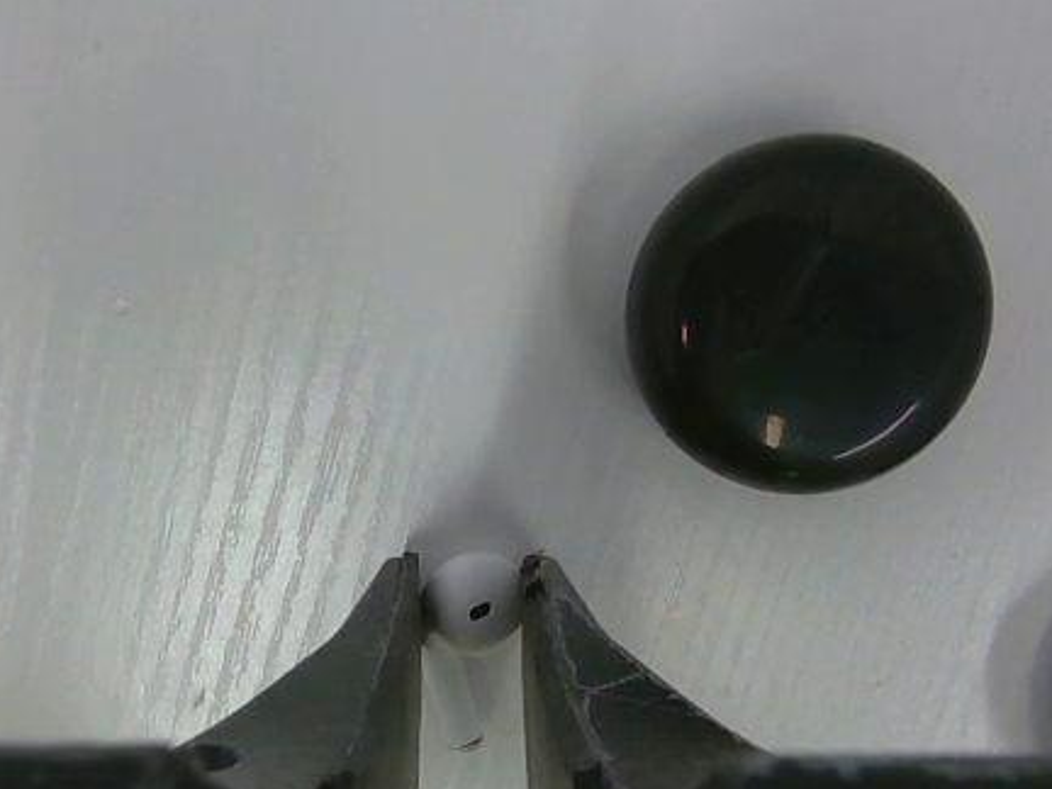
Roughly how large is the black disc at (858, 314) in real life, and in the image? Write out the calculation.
Physical size ≈ 4.8 cm
Edge pixels: (627, 314), (989, 314)
Size in pixels = 989 - 627 = 362 px
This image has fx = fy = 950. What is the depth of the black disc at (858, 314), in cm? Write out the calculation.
Distance = focal length * physical size / size in pixels = 950 * 4.8 / 362 = 12.6 cm
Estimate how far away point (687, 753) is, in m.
0.076
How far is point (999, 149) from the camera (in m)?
0.137
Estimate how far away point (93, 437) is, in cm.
15.1
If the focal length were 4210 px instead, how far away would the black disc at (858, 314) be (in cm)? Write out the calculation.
Distance = focal length * physical size / size in pixels = 4210 * 4.8 / 362 = 55.8 cm
